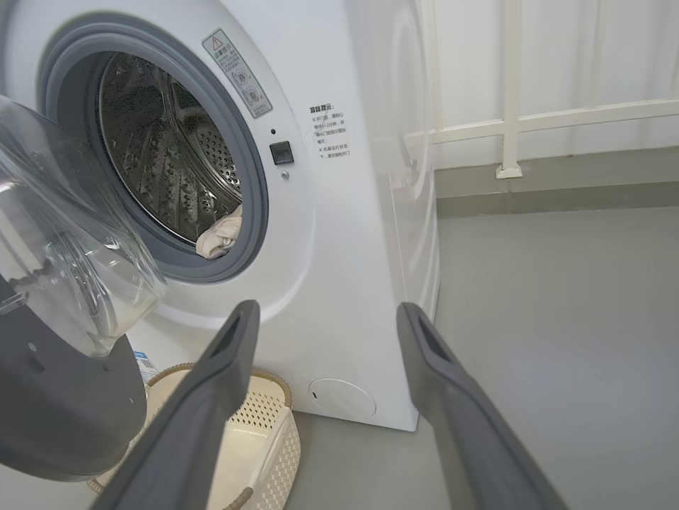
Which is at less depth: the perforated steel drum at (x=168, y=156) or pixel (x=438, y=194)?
the perforated steel drum at (x=168, y=156)

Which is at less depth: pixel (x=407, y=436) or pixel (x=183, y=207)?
pixel (x=407, y=436)

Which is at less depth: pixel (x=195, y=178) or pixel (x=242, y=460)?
pixel (x=242, y=460)

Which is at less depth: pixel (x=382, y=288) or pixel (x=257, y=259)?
pixel (x=382, y=288)

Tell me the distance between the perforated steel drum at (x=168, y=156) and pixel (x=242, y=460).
55.6 cm

